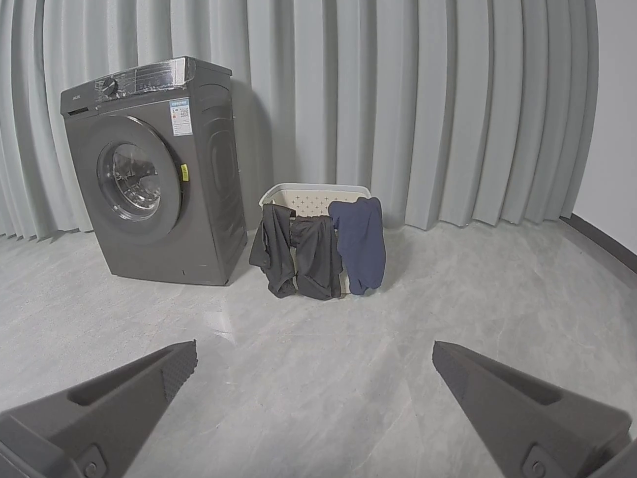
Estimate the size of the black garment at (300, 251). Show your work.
True size ≈ 29.8 cm
Edge pixels: (251, 249), (338, 254)
Apparent size = √((338 − 251)² + (254 − 249)²) = 87 px
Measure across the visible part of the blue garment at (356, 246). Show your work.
True size ≈ 15.2 cm
Edge pixels: (337, 249), (384, 243)
Apparent size = √((384 − 337)² + (249 − 243)²) = 47 px
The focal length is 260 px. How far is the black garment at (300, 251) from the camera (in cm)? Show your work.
Distance from the camera = focal length × true size ÷ apparent size = 260 × 29.8 ÷ 87 = 89.1 cm
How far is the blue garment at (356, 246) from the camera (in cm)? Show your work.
Distance from the camera = focal length × true size ÷ apparent size = 260 × 15.2 ÷ 47 = 84.1 cm
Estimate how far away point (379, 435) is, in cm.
47.4
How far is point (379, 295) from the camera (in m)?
0.938
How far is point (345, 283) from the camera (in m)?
0.916
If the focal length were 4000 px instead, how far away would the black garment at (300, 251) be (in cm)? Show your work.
Distance from the camera = focal length × true size ÷ apparent size = 4000 × 29.8 ÷ 87 = 1370.1 cm
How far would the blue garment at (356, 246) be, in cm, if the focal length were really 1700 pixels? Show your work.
Distance from the camera = focal length × true size ÷ apparent size = 1700 × 15.2 ÷ 47 = 549.8 cm
